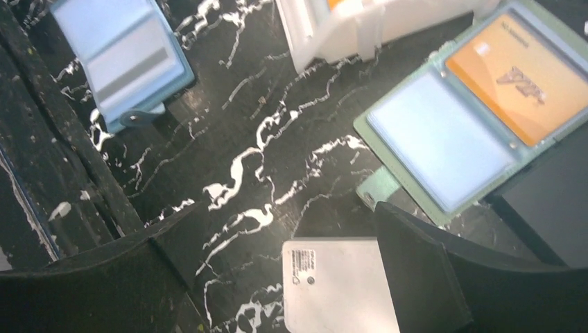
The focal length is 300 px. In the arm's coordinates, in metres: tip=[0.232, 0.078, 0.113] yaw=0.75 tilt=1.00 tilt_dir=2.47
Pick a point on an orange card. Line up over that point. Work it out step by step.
Orange card: pixel (532, 89)
Where the gripper would land: (317, 205)
Error right in the picture ≈ 0.156 m
Error up in the picture ≈ 0.081 m
Picture right, in the arm's axes = (cos(yaw), sin(yaw)) = (cos(0.75), sin(0.75)) = (0.732, 0.682)
Picture up, in the arm's axes = (-sin(yaw), cos(yaw)) = (-0.682, 0.732)
Move = error right × picture right + error up × picture up = 0.156 × (0.732, 0.682) + 0.081 × (-0.682, 0.732) = (0.059, 0.166) m
Target = tip + move = (0.232, 0.078) + (0.059, 0.166) = (0.291, 0.244) m
Distance to move = √(0.059² + 0.166²) = 0.176 m
Lined up before the move (within 0.02 m)? 0.176 ≥ 0.02, so no
